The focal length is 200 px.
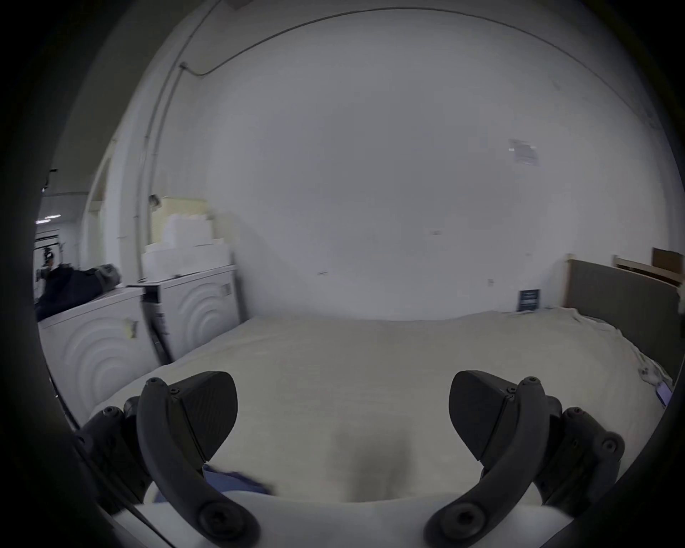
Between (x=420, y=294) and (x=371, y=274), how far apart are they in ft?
0.986

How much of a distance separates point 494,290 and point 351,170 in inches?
42.14

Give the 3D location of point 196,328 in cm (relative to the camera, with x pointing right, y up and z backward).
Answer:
(-78.9, -28.7, -87.8)

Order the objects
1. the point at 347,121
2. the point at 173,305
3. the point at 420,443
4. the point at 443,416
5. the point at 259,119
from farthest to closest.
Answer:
the point at 259,119
the point at 347,121
the point at 173,305
the point at 443,416
the point at 420,443

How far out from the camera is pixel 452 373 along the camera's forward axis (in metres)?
0.537

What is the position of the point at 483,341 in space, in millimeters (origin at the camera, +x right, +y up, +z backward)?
(581, -280, -679)

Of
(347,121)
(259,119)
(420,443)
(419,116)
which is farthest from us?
(259,119)

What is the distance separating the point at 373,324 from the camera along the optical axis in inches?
40.34

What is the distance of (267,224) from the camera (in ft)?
4.036

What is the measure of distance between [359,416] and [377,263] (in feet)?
2.637

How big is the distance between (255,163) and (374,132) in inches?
31.82

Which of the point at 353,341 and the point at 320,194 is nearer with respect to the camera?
the point at 353,341

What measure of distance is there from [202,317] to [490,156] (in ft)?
6.123

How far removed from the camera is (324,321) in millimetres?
1101

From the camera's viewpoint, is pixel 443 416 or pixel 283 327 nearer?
pixel 443 416

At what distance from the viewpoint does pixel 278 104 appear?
3.446 ft

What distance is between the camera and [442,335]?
0.810 m

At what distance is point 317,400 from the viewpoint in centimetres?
49.3

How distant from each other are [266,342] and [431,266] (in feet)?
2.997

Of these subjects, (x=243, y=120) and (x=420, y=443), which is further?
(x=243, y=120)

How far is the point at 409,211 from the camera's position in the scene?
1010 millimetres

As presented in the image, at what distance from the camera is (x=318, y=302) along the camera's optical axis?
1225 mm

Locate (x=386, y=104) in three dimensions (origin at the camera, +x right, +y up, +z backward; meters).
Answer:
(0.257, 1.012, -0.905)
